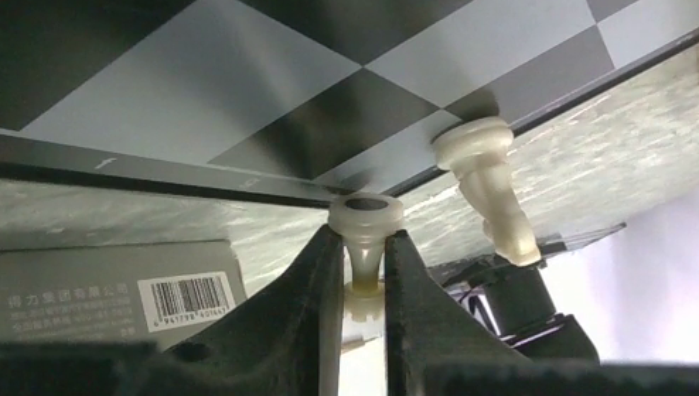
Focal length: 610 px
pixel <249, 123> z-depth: 9.3 cm.
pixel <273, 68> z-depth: 7.9 cm.
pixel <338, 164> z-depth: 12.5 cm.
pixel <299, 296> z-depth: 9.6 cm.
